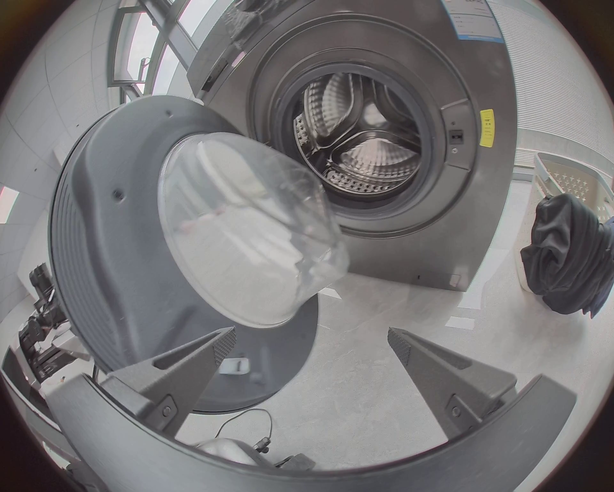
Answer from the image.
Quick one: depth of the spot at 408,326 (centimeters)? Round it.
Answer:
42cm.
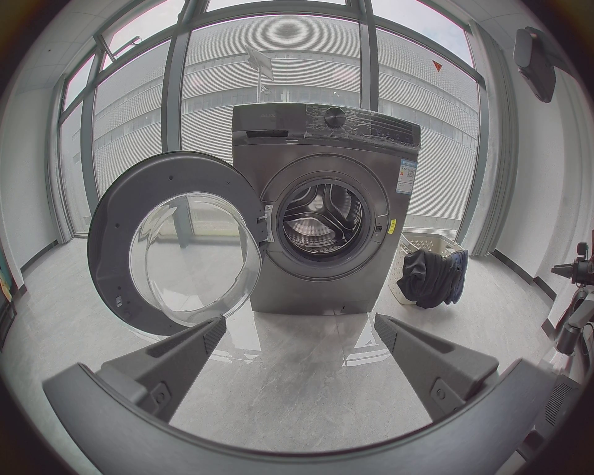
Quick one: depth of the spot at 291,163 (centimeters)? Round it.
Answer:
44cm.
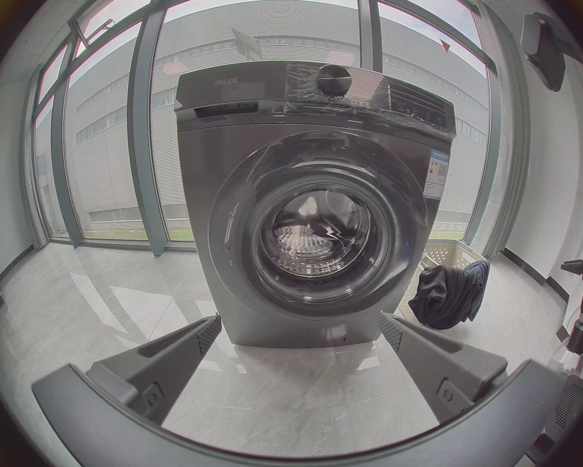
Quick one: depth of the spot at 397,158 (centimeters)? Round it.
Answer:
24cm.
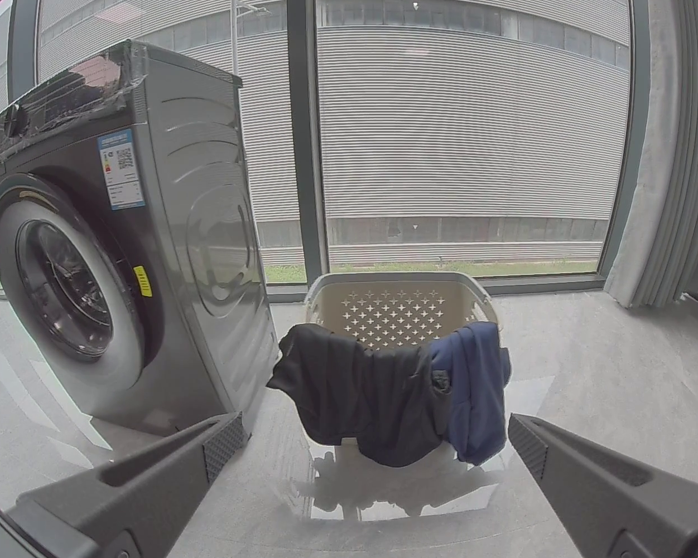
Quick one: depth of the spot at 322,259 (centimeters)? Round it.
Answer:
111cm.
